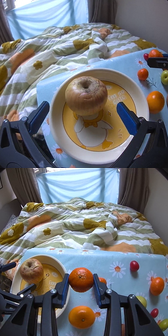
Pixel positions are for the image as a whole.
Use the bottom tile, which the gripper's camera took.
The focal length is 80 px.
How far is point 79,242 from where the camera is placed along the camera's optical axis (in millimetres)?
515

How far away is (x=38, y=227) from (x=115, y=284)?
0.691m

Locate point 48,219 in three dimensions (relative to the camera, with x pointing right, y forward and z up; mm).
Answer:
(-343, 679, 329)

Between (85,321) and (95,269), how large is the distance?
0.146m

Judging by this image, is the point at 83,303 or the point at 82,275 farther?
the point at 83,303

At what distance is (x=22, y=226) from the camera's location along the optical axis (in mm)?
565

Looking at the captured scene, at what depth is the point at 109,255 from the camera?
250 mm

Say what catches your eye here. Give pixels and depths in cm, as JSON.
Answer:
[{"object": "rumpled quilt", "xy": [74, 226], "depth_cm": 60.0}, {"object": "daisy tablecloth", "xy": [106, 257], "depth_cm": 24.9}, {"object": "plate", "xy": [59, 267], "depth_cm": 20.7}, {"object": "mandarin", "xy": [81, 279], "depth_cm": 9.7}]

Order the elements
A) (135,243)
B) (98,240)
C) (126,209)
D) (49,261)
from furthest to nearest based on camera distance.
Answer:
(126,209)
(135,243)
(98,240)
(49,261)

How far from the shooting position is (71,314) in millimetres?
125

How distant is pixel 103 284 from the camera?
0.300 feet

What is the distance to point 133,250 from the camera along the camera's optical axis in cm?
42.1

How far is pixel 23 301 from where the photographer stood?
50mm

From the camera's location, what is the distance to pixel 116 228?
0.628m

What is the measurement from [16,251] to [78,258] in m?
0.618

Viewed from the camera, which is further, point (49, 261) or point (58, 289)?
point (49, 261)

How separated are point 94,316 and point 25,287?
0.223 metres

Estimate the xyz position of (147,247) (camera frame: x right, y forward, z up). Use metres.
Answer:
(0.434, 0.417, 0.038)
